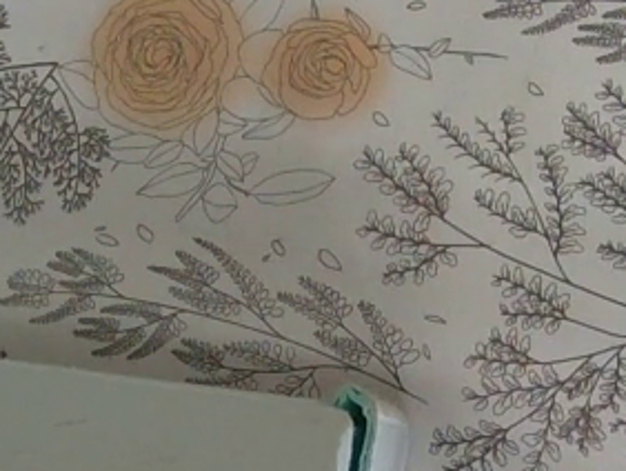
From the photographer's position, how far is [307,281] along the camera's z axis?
21.4 centimetres

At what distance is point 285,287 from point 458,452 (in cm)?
5.7

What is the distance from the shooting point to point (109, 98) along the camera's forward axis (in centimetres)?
22.8

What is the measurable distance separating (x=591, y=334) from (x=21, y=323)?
14.2 centimetres

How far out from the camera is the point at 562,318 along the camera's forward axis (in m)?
0.204

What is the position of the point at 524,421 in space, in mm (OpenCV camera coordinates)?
(50, 44, 202)

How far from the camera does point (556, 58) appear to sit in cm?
21.3

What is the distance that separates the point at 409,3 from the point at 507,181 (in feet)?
0.167

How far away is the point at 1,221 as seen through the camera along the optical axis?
8.96 inches

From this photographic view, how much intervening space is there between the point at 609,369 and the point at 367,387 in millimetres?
57

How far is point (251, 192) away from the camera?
21.9 cm

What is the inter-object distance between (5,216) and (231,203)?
0.061m

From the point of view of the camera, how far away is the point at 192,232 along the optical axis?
0.220 meters

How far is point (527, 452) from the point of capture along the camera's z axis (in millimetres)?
201

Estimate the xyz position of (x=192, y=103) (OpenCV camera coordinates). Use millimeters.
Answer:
(-31, -34, 224)

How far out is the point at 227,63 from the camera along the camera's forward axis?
0.736ft

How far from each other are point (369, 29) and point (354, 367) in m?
0.084

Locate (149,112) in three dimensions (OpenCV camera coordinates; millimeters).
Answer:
(-42, -32, 226)
